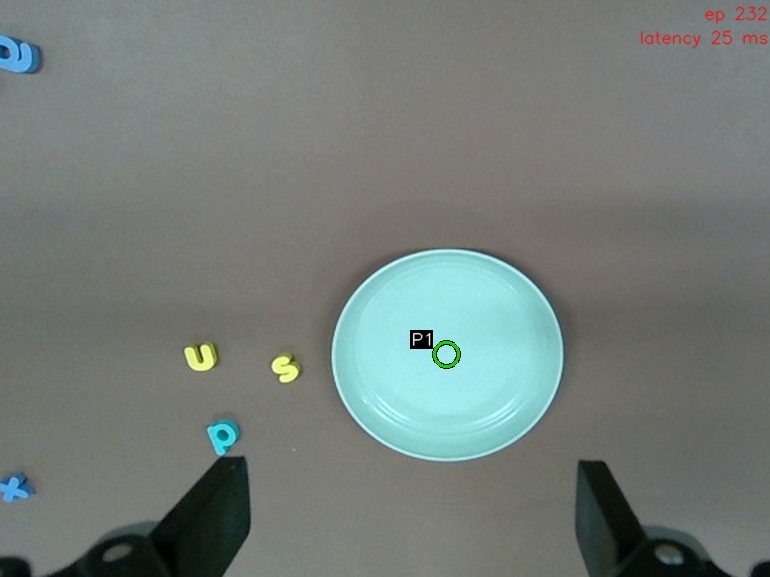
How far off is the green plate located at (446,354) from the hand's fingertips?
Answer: About 33.4 centimeters.
